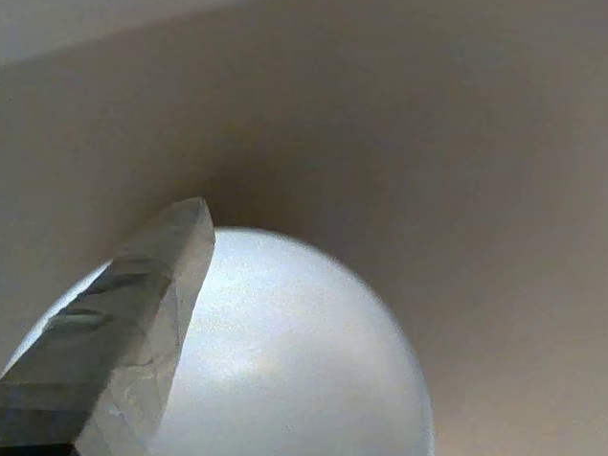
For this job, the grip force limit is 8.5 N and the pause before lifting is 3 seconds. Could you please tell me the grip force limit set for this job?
8.5 N
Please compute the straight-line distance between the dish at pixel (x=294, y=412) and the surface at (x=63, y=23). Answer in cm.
19.1 cm or so.
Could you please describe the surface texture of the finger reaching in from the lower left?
It looks wrinkled and creased, as if wrapped in tape.
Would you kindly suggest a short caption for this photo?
Taped gripper finger over a white object
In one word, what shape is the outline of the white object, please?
Round
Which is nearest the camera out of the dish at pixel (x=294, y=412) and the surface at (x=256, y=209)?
The dish at pixel (x=294, y=412) is nearer the lens.
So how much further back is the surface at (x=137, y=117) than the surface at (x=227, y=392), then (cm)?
Around 5.5 cm deeper.
